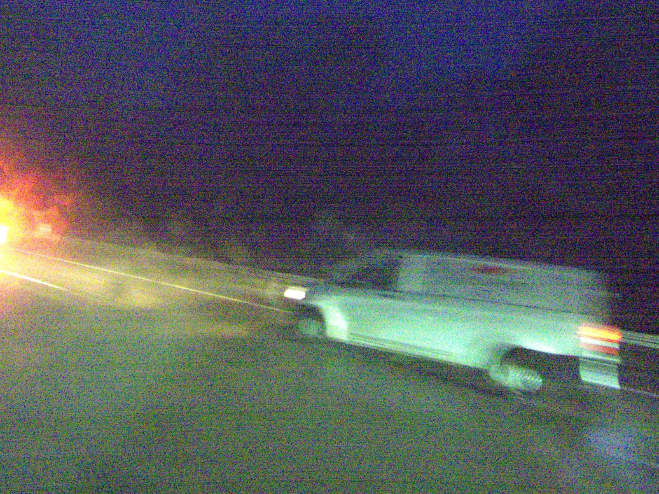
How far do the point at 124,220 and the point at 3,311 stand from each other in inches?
1467

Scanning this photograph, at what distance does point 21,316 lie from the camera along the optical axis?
6441mm

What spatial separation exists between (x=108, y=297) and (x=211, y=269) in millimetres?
12527

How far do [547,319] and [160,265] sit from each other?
18169mm

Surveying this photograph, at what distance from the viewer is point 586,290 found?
17.2 ft

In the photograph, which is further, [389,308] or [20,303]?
[20,303]

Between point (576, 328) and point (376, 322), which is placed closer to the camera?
point (576, 328)

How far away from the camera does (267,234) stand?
32936 mm

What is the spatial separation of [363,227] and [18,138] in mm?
42127

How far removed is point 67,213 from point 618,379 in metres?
49.0

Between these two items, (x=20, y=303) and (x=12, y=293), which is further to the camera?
(x=12, y=293)

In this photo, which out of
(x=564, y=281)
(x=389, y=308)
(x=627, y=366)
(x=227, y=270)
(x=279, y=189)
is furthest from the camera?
(x=279, y=189)

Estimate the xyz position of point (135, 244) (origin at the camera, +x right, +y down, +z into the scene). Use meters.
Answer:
(-13.44, -0.14, 28.04)

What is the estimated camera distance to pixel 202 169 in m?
44.7

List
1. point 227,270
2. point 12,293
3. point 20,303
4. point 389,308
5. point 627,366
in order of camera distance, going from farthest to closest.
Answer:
point 227,270 → point 12,293 → point 20,303 → point 389,308 → point 627,366

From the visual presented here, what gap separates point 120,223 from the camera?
40.1 meters

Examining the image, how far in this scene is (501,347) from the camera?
5526 mm

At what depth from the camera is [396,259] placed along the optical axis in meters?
6.52

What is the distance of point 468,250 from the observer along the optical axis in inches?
238

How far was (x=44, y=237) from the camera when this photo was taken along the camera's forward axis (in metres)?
25.5

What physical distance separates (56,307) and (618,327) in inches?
350

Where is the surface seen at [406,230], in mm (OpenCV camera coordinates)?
(4264, -866, 22509)

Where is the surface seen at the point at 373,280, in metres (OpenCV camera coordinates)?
(0.72, 0.54, 6.66)
